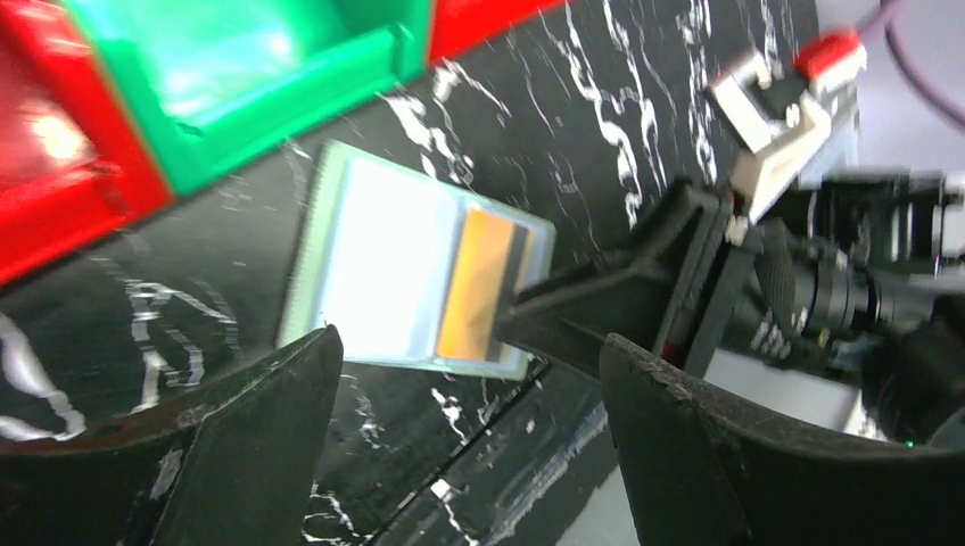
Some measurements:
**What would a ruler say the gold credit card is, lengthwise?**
8.6 centimetres

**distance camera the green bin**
20.9 centimetres

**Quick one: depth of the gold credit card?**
29.1 centimetres

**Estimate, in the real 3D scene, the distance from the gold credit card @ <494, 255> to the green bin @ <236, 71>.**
16.0 centimetres

